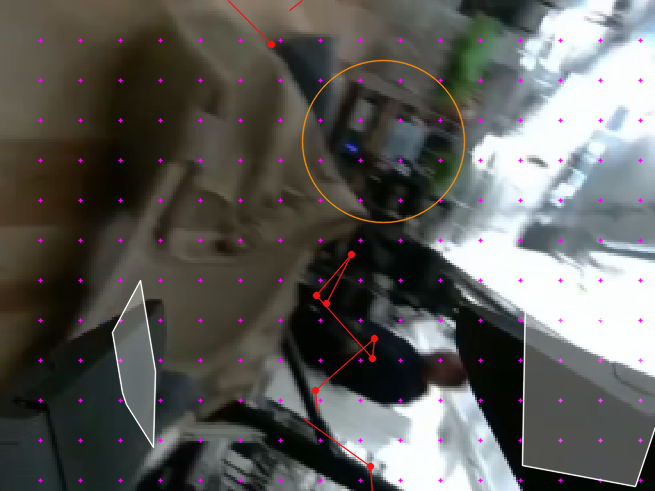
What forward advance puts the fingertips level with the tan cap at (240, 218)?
200 mm
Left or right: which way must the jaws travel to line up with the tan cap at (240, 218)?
left
